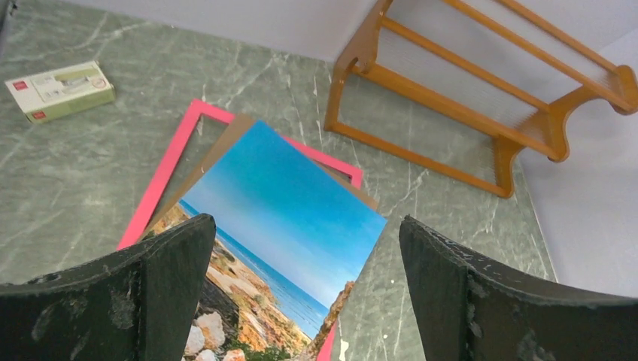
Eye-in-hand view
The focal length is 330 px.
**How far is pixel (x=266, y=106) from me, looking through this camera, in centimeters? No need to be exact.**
I'd estimate 62 cm.

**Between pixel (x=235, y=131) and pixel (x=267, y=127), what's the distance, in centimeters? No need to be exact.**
Approximately 6 cm.

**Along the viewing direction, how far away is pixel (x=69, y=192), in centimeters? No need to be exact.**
The camera is 44 cm from pixel (x=69, y=192).

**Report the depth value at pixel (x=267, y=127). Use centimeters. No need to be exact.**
58 cm.

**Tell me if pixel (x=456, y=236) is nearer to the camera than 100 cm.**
Yes.

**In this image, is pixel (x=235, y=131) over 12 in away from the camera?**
Yes.

